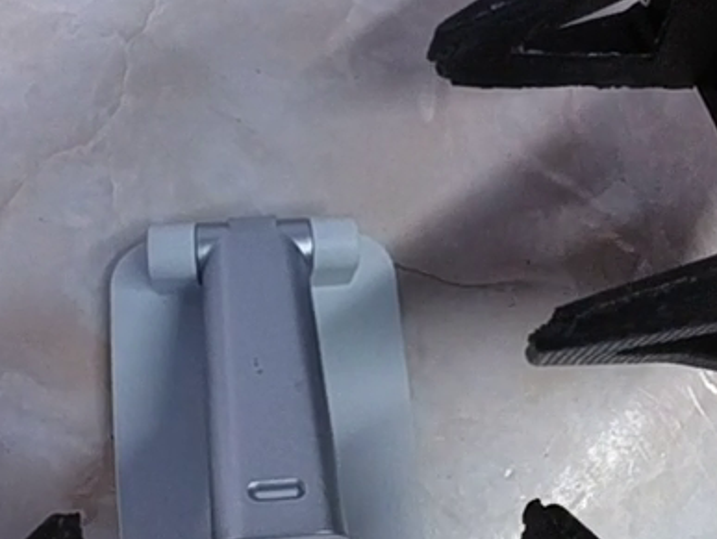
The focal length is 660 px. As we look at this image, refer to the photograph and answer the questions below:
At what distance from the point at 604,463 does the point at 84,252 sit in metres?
0.141

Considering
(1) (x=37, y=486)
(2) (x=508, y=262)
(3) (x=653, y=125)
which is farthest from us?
(3) (x=653, y=125)

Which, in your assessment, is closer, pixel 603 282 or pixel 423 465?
pixel 423 465

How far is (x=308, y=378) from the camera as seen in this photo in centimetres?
11.2

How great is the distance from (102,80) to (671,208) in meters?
0.168

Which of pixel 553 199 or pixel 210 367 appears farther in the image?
pixel 553 199

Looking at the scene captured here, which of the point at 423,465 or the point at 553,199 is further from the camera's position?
the point at 553,199

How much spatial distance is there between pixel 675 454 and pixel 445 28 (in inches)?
4.96

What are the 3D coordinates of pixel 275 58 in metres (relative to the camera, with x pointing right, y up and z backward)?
(-0.023, 0.058, -0.173)

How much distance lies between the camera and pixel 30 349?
0.461ft

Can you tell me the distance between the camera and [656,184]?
18.4cm

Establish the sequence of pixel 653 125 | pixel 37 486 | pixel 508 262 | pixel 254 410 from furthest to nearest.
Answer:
pixel 653 125
pixel 508 262
pixel 37 486
pixel 254 410

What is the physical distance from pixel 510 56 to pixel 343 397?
8.4 cm

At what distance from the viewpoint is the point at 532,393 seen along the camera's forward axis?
0.159 meters

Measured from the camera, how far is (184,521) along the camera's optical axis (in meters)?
0.132

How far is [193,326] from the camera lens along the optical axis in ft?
0.475

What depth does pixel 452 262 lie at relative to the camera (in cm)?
16.5

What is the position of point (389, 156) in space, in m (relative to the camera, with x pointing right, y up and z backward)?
(0.008, 0.030, -0.170)

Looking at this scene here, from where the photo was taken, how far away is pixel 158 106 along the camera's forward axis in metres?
0.163

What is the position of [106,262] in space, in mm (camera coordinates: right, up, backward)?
(-60, 1, -150)

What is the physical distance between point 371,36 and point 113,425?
0.126 m

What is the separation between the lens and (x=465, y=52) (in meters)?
0.119

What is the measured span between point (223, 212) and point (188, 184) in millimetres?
12
